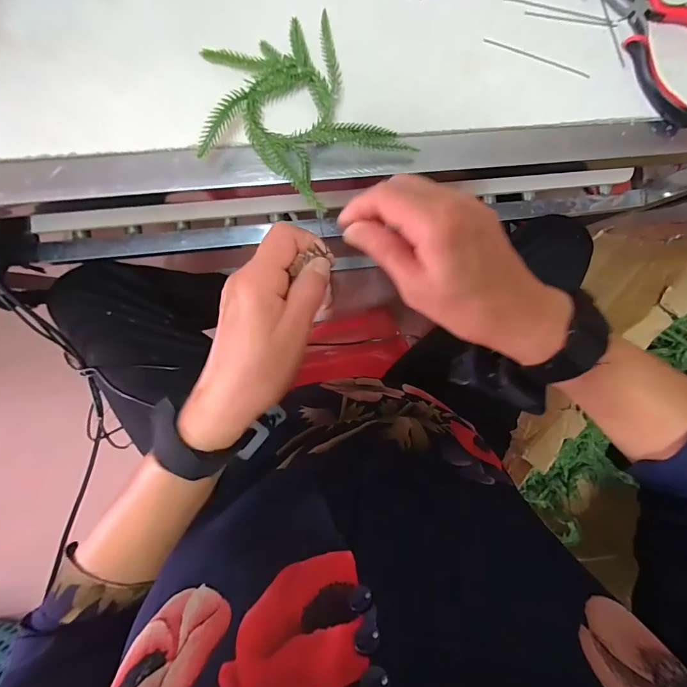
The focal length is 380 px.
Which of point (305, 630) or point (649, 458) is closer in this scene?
point (305, 630)

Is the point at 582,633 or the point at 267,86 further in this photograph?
the point at 267,86

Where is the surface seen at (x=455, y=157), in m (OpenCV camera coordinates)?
(0.092, -0.149, 0.286)

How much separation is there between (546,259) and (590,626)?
0.41 meters

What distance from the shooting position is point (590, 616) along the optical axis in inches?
7.30

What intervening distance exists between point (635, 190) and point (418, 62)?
423mm

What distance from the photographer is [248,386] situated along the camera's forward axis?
0.24m

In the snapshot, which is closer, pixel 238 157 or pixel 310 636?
pixel 310 636

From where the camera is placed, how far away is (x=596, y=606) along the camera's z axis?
18.9 centimetres

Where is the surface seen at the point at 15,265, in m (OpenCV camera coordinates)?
(-0.372, -0.092, 0.479)

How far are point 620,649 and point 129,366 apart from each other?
532 millimetres

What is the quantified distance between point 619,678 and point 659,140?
1.250ft

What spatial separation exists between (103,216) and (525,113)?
0.49 meters

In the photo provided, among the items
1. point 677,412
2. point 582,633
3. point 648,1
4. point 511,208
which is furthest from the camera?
point 511,208

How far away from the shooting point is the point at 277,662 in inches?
6.93

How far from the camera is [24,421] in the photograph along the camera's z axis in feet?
4.11

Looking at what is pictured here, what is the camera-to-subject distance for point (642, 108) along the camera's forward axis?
0.923 ft

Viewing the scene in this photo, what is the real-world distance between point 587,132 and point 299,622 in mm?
394

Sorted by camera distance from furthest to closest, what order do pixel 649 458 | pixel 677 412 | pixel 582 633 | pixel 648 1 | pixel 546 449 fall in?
pixel 546 449, pixel 648 1, pixel 649 458, pixel 677 412, pixel 582 633

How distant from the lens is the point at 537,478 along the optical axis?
1036 millimetres

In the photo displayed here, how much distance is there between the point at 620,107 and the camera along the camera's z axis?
281 millimetres

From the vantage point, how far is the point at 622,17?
27.4cm

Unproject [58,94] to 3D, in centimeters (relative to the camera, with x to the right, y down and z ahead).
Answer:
(-19.2, -17.2, 27.7)
